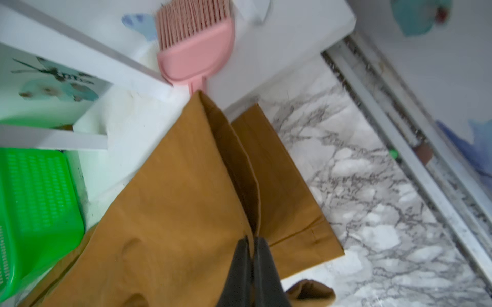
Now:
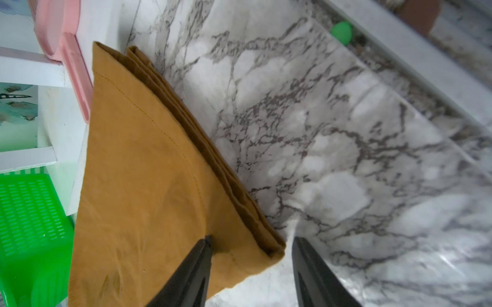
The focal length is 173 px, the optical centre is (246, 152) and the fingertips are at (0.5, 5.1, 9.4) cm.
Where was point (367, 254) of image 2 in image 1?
[393, 270]
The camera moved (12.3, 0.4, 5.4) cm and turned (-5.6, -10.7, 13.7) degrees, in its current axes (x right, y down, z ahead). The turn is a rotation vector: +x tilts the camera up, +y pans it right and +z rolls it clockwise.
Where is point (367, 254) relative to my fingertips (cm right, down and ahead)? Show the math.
In image 1: (393, 270)
Lens distortion: small
With the camera's turn undone = (393, 270) rotated by (5.6, 10.7, -13.7) degrees = (477, 222)
Disparity in x = 477 − 367 = 110 px
Pixels from centre = 477 − 246 = 231 px
Depth = (focal length × move right − pixels from centre × move ahead) / disparity = (173 × 12.3 − 231 × 5.4) / 110 = (2127.9 − 1247.4) / 110 = 880.5 / 110 = 8.0 cm
Right of the camera ≈ 5.6 cm
Down from the camera ≈ 4.4 cm
Offset = (right, down, depth) − fingertips = (5.6, 4.4, 8.0) − (0.5, 5.1, 9.4) = (5.1, -0.7, -1.4) cm
Between the fingers? no
